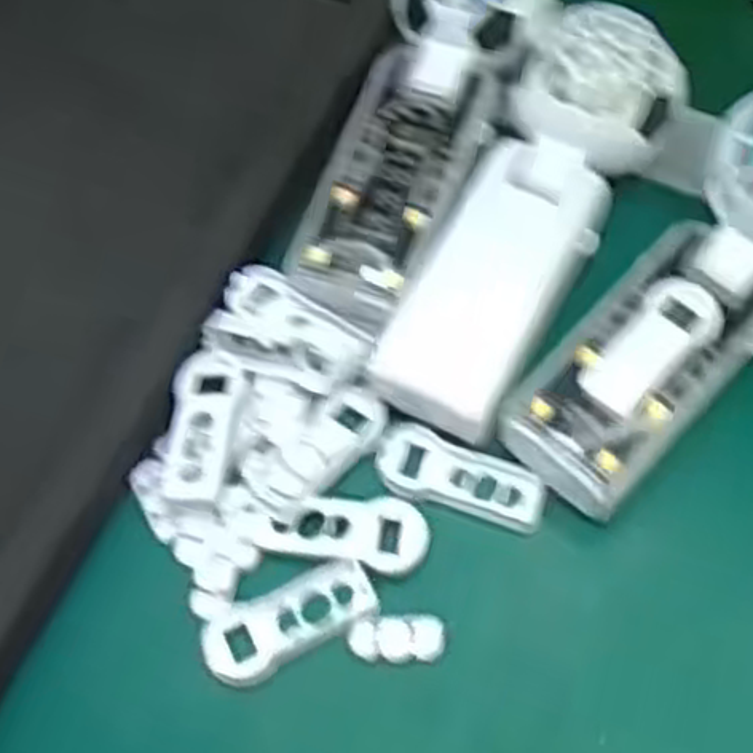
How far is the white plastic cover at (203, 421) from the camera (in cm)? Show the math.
Edges: (220, 353), (183, 507)
True span ≈ 5.4 cm
Span in pixels = √((220 - 183)² + (507 - 353)²) = 158 px
Focal length ≈ 1170 px
Distance from the camera = focal length · true span / span in pixels = 1170 · 5.4 / 158 = 40.0 cm
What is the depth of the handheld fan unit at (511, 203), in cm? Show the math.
Edges: (641, 17), (411, 419)
True span ≈ 16.7 cm
Span in pixels = √((641 - 411)² + (419 - 17)²) = 463 px
Distance from the camera = focal length · true span / span in pixels = 1170 · 16.7 / 463 = 42.2 cm
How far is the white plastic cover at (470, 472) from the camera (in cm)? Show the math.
Edges: (377, 448), (542, 514)
True span ≈ 6.1 cm
Span in pixels = √((542 - 377)² + (514 - 448)²) = 178 px
Distance from the camera = focal length · true span / span in pixels = 1170 · 6.1 / 178 = 40.1 cm
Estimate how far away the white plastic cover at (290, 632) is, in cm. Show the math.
Edges: (205, 669), (365, 573)
True span ≈ 6.0 cm
Span in pixels = √((365 - 205)² + (669 - 573)²) = 187 px
Distance from the camera = focal length · true span / span in pixels = 1170 · 6.0 / 187 = 37.5 cm
